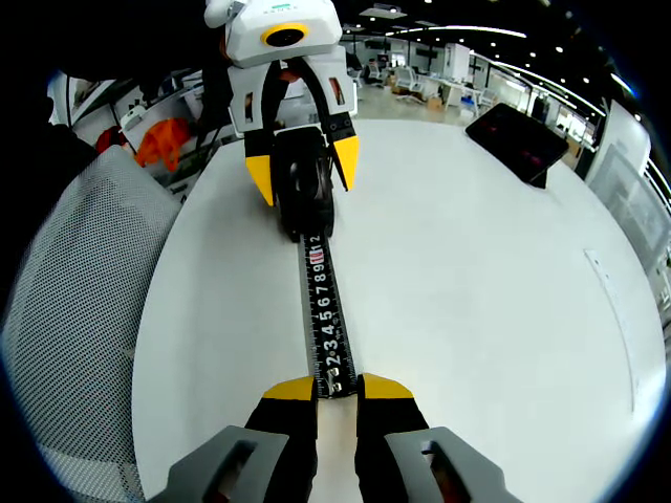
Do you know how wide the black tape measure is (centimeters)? around 2.1 cm
